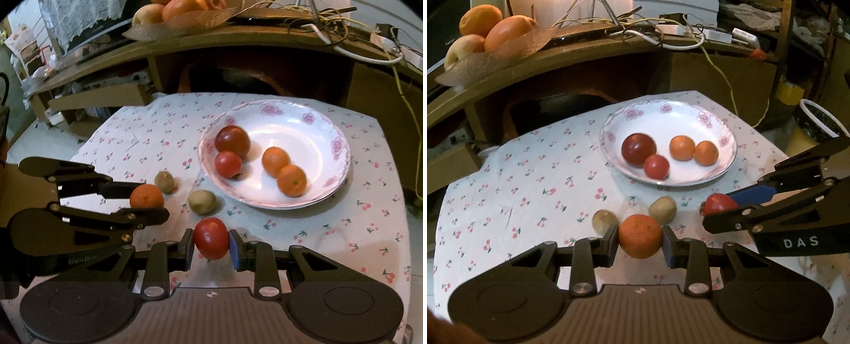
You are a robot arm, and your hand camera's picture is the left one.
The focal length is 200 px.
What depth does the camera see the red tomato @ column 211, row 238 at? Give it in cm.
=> ~13.6 centimetres.
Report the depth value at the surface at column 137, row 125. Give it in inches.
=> ~13.9 inches.
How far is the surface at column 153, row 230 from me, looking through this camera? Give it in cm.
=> ~21.2 centimetres.
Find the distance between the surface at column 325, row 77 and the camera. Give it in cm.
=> ~36.9 centimetres.
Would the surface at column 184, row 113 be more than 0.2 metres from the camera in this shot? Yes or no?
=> Yes.
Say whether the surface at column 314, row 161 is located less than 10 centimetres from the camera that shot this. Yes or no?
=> No.
